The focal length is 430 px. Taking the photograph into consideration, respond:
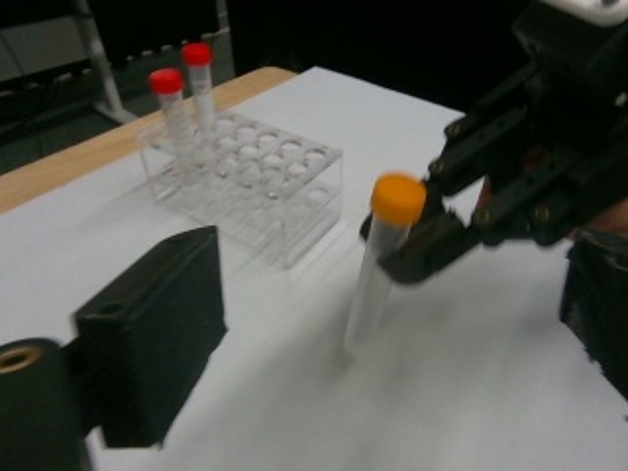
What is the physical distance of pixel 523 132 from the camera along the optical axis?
189 mm

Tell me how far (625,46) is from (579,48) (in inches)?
0.54

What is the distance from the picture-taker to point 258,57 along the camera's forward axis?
152.9cm

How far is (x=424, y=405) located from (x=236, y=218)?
0.709 feet

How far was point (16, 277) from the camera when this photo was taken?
0.344 m

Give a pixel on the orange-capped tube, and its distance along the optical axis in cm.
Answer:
[383,261], 18.2 cm

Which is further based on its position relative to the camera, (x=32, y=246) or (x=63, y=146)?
(x=63, y=146)

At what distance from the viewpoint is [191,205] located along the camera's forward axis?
396mm

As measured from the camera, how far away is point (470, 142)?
194 millimetres

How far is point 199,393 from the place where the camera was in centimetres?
27.0

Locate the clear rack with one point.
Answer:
(261,181)

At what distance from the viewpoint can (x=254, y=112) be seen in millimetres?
549

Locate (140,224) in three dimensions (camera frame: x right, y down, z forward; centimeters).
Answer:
(-15.1, -1.0, 38.9)

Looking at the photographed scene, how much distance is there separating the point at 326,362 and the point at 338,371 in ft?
0.034

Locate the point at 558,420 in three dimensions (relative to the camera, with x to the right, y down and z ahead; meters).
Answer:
(0.150, 0.114, 0.248)

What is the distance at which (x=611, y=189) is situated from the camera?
0.153 metres

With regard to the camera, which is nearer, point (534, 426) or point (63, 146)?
point (534, 426)

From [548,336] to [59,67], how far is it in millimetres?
2321

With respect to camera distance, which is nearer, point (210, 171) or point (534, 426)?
point (534, 426)
